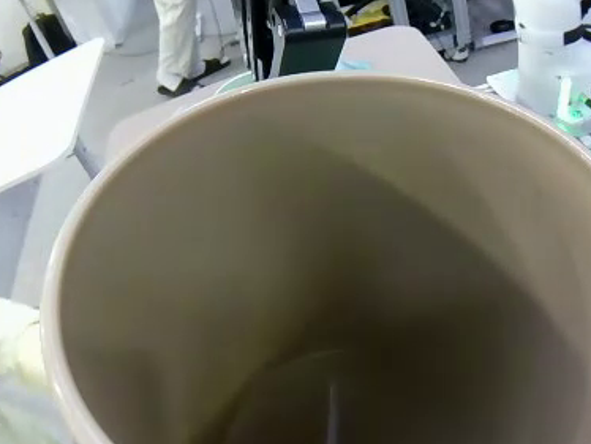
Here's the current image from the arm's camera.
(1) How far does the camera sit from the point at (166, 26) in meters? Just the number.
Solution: 2.69
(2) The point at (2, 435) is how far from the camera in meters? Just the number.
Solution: 0.52
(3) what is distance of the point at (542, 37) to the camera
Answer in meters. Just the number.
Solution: 0.83
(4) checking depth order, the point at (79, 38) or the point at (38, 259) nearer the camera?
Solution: point at (38, 259)
